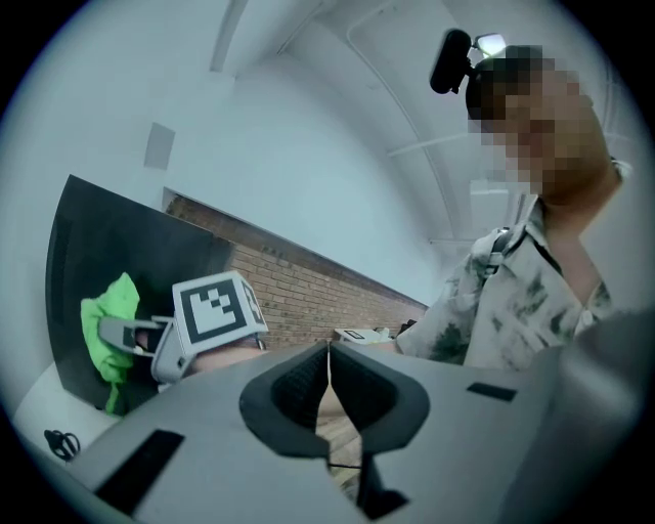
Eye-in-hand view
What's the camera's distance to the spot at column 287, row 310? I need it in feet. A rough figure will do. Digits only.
4
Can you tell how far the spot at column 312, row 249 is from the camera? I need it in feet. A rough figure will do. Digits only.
4
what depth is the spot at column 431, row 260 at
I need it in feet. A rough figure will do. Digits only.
11
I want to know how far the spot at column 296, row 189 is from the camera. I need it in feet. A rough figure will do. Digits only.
4
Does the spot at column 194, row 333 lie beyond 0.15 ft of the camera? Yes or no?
Yes.
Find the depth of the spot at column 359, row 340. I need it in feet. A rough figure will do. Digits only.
5
